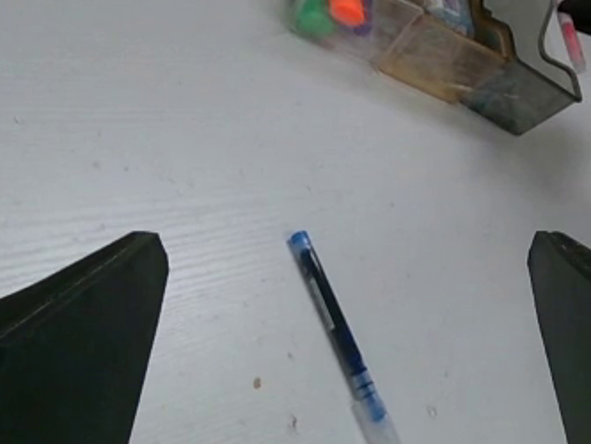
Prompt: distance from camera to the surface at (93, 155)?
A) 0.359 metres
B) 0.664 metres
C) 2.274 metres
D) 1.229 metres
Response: A

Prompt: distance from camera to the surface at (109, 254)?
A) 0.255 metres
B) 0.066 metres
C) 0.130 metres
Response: C

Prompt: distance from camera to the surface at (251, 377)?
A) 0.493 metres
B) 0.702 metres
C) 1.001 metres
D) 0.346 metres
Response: D

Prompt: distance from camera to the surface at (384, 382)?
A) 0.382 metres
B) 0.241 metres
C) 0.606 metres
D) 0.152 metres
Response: A

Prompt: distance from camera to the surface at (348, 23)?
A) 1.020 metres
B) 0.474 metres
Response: B

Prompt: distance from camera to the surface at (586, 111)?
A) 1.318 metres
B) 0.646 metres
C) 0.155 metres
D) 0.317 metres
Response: B

